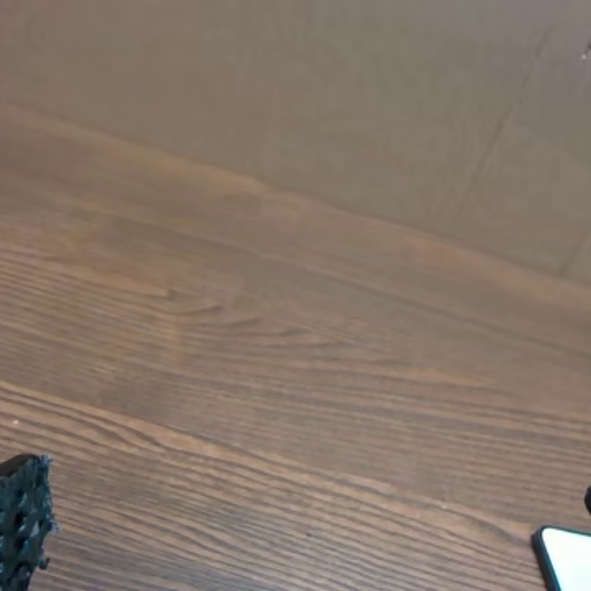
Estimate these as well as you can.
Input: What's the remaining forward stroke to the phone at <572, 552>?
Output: Estimated 12.8 cm.
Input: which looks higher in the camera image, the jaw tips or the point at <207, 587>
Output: The jaw tips are higher in the camera image.
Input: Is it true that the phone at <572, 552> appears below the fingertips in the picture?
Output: Yes.
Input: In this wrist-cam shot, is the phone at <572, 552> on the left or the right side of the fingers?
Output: Right, as far as I can tell.
